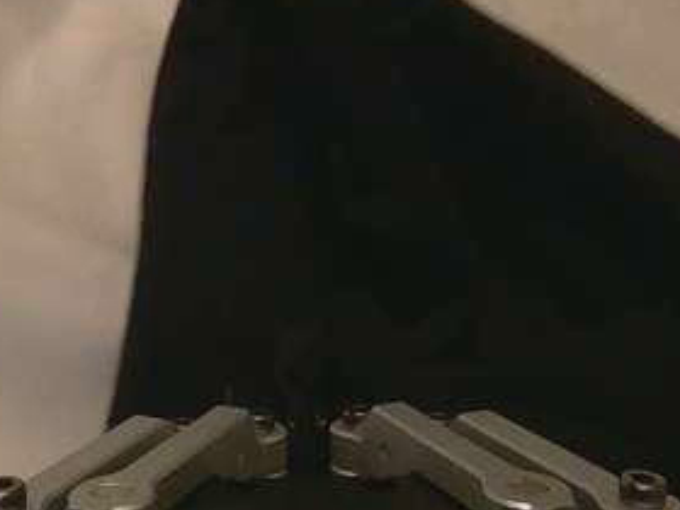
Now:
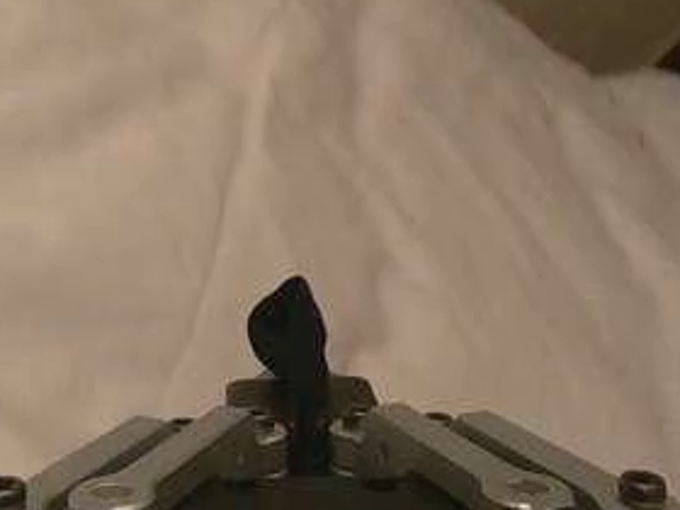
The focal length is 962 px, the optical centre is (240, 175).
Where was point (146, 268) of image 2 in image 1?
out of view
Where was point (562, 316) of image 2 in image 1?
out of view
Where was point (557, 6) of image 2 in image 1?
out of view
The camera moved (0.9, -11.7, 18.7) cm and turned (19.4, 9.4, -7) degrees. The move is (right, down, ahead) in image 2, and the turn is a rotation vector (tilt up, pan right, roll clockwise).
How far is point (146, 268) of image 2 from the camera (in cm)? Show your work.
In image 1: out of view, so can't triangulate
Depth ≈ 36.8 cm
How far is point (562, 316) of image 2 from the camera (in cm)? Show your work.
In image 1: out of view, so can't triangulate
Depth ≈ 60.7 cm
